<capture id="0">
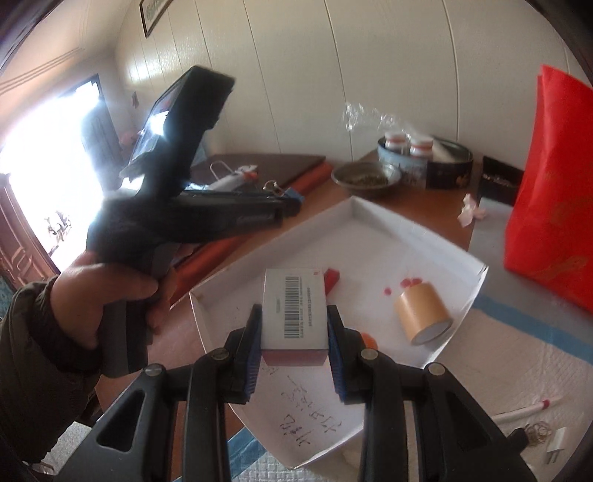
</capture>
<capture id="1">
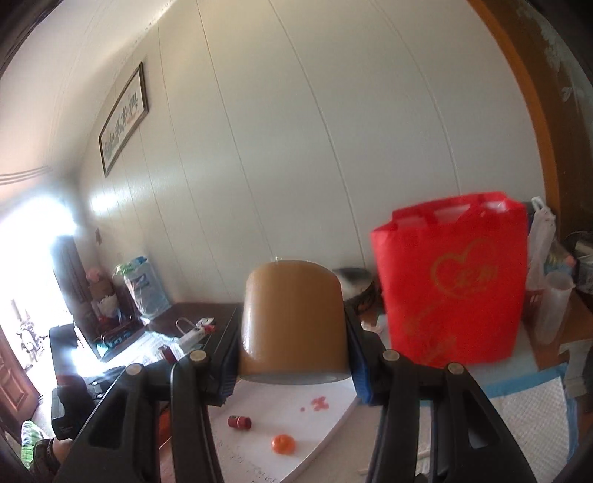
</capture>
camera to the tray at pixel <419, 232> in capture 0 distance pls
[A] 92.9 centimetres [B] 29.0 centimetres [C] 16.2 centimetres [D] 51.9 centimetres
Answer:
[B]
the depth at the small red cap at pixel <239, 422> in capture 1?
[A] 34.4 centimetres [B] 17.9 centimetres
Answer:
[A]
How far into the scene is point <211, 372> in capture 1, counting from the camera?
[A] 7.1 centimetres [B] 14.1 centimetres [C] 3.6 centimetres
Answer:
[A]
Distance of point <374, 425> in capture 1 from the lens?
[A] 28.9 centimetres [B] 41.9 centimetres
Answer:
[A]
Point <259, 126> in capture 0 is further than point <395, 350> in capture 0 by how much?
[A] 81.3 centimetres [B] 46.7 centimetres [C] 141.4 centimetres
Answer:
[A]
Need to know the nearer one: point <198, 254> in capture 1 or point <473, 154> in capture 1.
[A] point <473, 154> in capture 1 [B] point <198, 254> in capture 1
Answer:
[A]
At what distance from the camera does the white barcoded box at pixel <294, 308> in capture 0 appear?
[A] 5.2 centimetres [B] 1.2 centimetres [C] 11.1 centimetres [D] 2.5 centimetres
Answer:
[C]
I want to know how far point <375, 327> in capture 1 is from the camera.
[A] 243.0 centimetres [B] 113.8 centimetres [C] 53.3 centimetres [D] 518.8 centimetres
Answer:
[C]
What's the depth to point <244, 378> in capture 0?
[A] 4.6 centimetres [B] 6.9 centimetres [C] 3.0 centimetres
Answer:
[B]
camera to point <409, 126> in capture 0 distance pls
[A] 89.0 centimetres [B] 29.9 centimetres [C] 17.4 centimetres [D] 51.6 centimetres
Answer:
[D]
